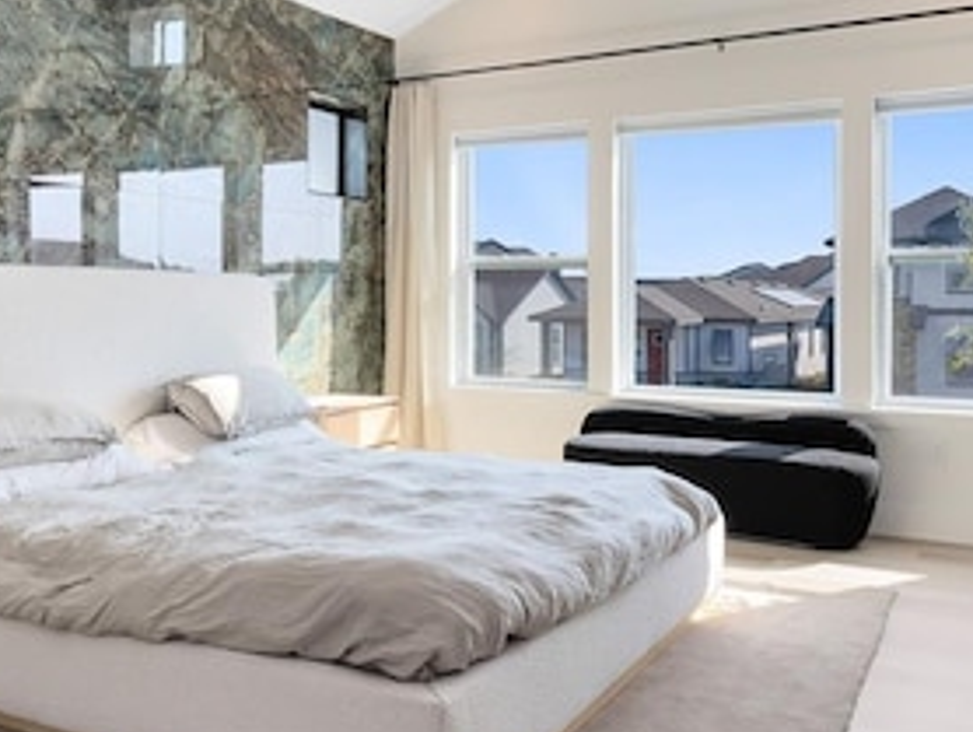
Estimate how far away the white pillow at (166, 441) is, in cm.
420.3
